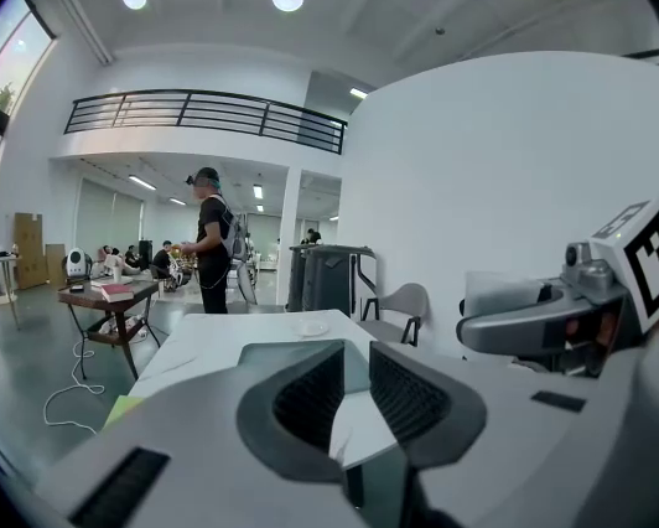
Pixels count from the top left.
Need depth of pixel [374, 309] from the camera. I need it in feet. Reply in plain English.
In this image, the depth of pixel [374, 309] is roughly 5.5 feet.

Pixel [437, 186] is how far from the camera? I need it in feet. Reply in plain English.
Pixel [437, 186] sits 4.4 feet from the camera.

Of pixel [362, 314] and pixel [202, 338], which has the smaller depth? Reply in plain English.
Of pixel [202, 338] and pixel [362, 314], the one nearer the lens is pixel [202, 338].

what is distance between pixel [188, 306] and pixel [226, 98]
I need it in feet. Reply in plain English.
Pixel [188, 306] and pixel [226, 98] sit about 12.7 feet from each other.

